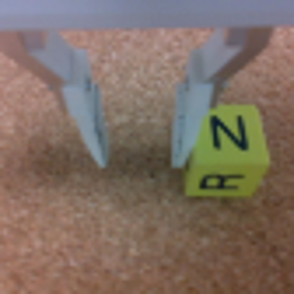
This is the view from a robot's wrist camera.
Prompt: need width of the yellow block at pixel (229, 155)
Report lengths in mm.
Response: Something like 31 mm.

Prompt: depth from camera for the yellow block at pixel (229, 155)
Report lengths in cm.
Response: I'd say 16.4 cm.

